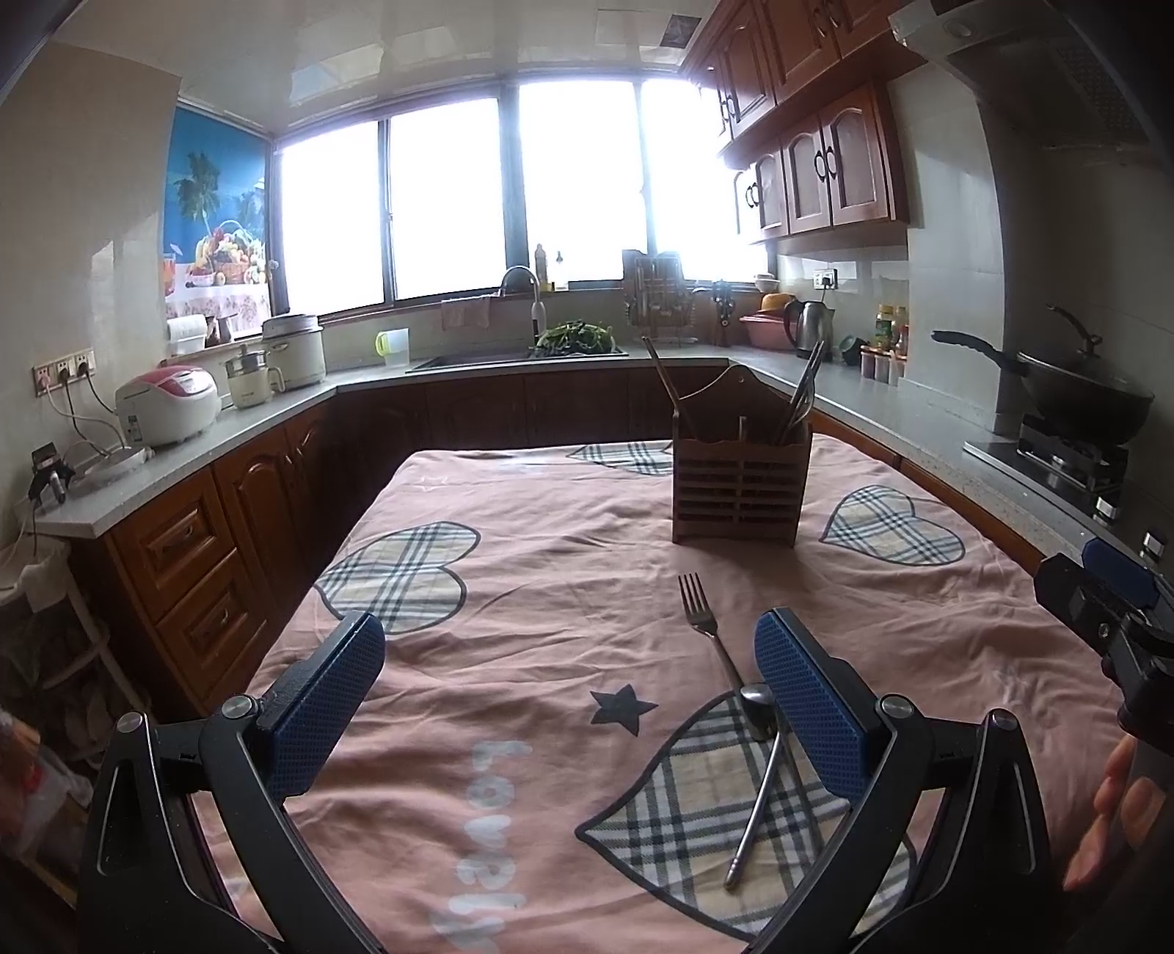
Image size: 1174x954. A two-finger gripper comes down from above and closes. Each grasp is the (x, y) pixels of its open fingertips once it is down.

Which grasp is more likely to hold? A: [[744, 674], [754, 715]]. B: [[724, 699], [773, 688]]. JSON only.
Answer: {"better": "B", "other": "slips"}

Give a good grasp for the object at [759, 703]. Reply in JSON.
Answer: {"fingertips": [[729, 707], [775, 694]]}

